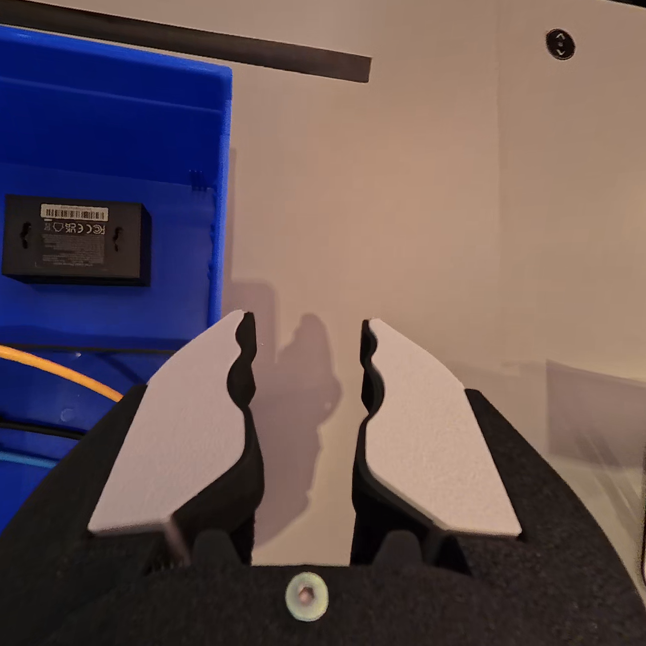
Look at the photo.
**Question:** The point at 48,44 is less than 8 cm from camera, true? (Y/N)
**Answer:** N.

**Question:** The point at 279,347 is less than 12 cm from camera, true? (Y/N)
**Answer:** N.

**Question:** The point at 410,3 is less than 68 cm from camera, true? (Y/N)
**Answer:** Y.

**Question:** The point at 183,82 is less than 40 cm from camera, true? (Y/N)
**Answer:** Y.

**Question:** The point at 621,489 is less than 20 cm from camera, true? (Y/N)
**Answer:** N.

**Question:** The point at 598,475 is less than 22 cm from camera, true? (Y/N)
**Answer:** N.

**Question:** What's the depth of the point at 625,308 in this frame, in centimeters? Leave out the unit.
**Answer:** 38.4

